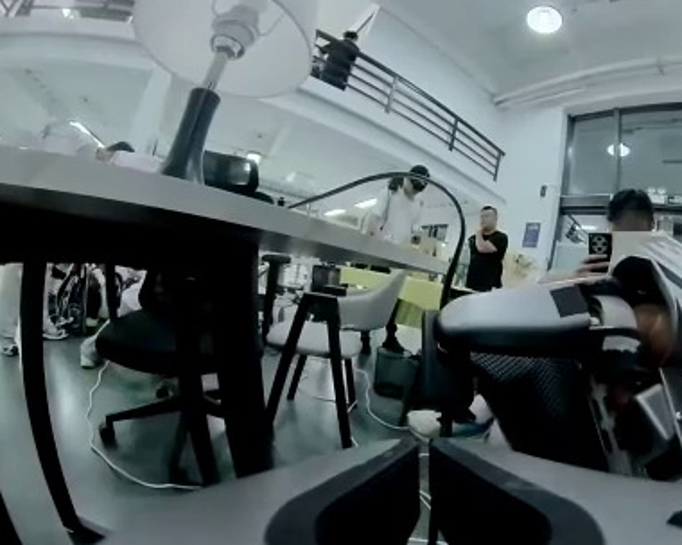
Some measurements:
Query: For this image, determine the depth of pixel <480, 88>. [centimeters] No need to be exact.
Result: roughly 427 cm
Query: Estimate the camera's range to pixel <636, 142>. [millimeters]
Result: roughly 2505 mm
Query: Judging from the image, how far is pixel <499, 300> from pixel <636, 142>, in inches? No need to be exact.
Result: roughly 215 in
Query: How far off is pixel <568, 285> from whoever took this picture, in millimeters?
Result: roughly 102 mm
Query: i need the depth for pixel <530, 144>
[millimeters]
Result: roughly 3967 mm
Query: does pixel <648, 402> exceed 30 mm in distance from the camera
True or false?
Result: true
